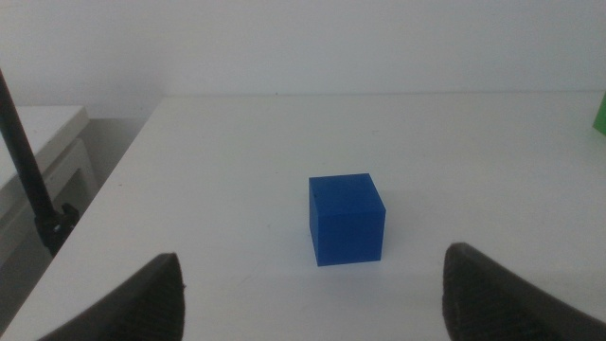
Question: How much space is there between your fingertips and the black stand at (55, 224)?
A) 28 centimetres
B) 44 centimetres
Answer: B)

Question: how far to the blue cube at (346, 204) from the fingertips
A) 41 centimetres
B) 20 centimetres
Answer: B)

